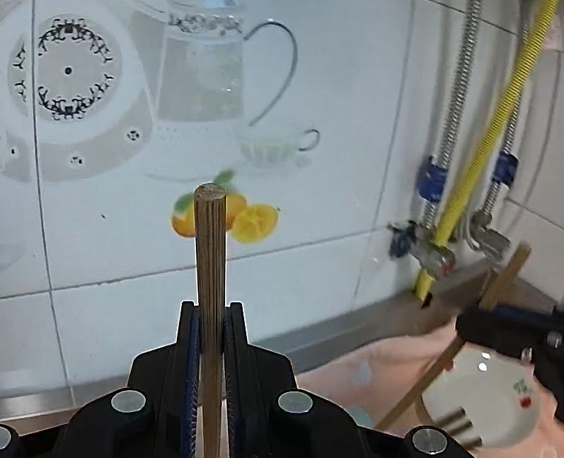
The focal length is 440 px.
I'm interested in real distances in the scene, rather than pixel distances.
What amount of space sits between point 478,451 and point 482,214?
0.306m

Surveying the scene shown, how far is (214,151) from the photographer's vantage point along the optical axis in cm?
32.1

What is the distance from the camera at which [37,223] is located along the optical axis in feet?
0.874

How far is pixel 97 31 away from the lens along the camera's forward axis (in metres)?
0.233

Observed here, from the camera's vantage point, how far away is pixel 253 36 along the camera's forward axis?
295mm

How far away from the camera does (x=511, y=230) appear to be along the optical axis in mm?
649

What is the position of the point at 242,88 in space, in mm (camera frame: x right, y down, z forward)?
(-28, -104, 310)

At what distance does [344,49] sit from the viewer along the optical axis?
1.131 feet

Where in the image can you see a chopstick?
[210, 287]

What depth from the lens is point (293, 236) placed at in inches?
16.11

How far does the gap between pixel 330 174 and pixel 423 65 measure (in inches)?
6.07

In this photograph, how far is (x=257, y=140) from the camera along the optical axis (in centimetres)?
33.8

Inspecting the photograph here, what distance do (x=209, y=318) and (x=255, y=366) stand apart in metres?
0.024

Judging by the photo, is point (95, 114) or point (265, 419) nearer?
point (265, 419)

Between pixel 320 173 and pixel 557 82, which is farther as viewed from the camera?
pixel 557 82

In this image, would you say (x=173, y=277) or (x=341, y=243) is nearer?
(x=173, y=277)

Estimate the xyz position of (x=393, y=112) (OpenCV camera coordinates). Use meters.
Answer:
(0.113, -0.112, 0.412)

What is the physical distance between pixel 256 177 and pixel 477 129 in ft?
1.052
